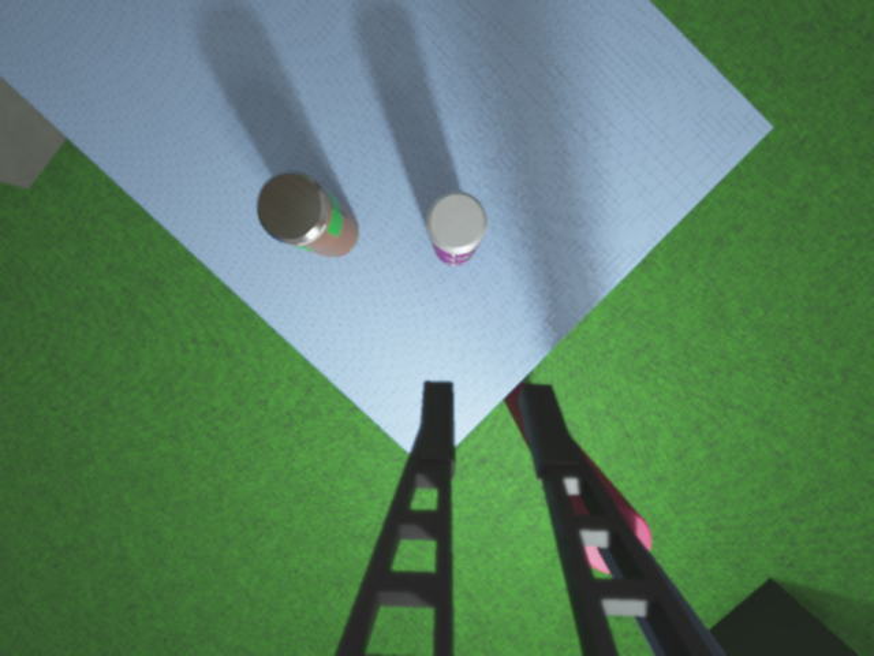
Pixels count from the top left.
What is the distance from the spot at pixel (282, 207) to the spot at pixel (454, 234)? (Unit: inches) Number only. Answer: 6.2
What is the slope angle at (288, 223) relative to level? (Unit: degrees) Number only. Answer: 0
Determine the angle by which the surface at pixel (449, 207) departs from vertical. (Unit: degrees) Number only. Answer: 90
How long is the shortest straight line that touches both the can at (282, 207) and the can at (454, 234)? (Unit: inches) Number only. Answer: 3.6
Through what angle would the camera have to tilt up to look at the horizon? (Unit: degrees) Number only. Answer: 84
